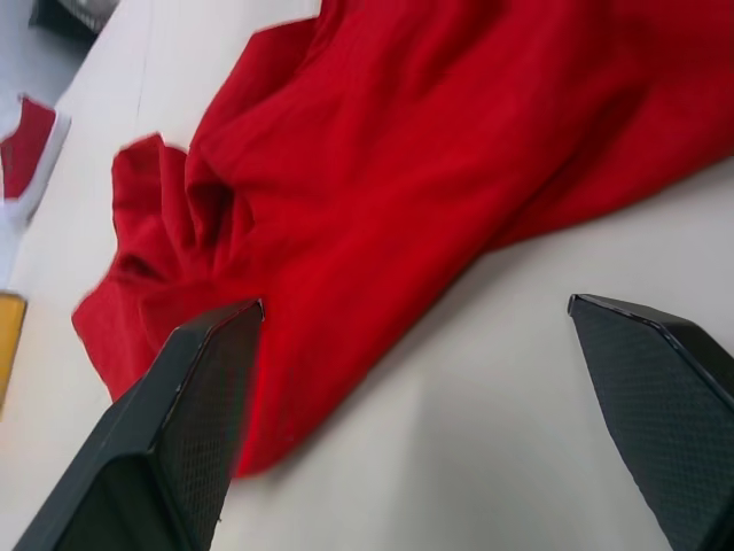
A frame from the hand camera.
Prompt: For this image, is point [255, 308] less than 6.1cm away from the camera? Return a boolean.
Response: False

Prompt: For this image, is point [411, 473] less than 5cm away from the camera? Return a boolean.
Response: False

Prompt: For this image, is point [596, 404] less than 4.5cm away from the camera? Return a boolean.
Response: False

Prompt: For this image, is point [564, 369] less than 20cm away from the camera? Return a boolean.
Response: True

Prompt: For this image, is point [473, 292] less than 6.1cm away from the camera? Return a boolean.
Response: False

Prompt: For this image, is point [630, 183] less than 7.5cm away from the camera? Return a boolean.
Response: False

